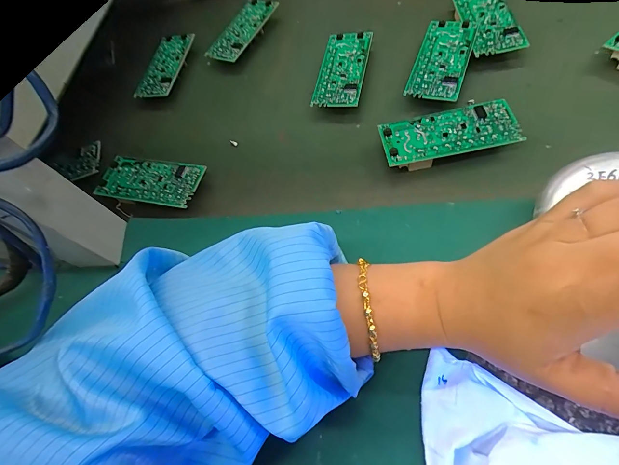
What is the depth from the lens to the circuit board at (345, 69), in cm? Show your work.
Edge pixels: (350, 32), (333, 107)
Real size across the view ≈ 8.1 cm
Size in the image = √((350 − 333)² + (107 − 32)²) = 77 px
Focal length ≈ 330 px
Depth = focal length × real size / size in the image = 330 × 8.1 / 77 = 34.7 cm
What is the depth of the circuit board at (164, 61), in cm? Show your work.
Edge pixels: (194, 34), (134, 97)
Real size across the view ≈ 10.8 cm
Size in the image = √((194 − 134)² + (97 − 34)²) = 87 px
Depth = focal length × real size / size in the image = 330 × 10.8 / 87 = 41.0 cm
